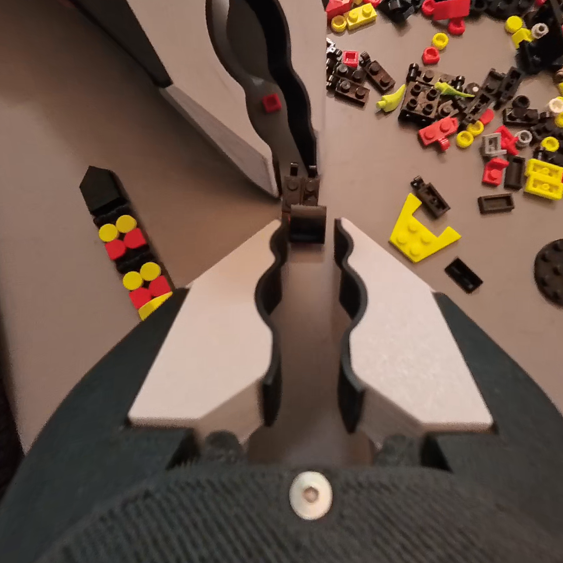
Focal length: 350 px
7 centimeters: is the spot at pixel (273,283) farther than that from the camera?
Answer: Yes.
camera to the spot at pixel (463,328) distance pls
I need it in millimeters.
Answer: The spot at pixel (463,328) sits about 80 millimeters away.
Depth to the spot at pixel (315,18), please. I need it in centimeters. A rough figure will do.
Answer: 12 centimeters from the camera.
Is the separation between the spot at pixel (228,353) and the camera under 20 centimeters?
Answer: Yes.
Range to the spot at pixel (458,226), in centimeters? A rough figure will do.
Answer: Maybe 16 centimeters.
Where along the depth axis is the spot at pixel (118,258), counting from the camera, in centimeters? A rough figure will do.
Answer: 16 centimeters.
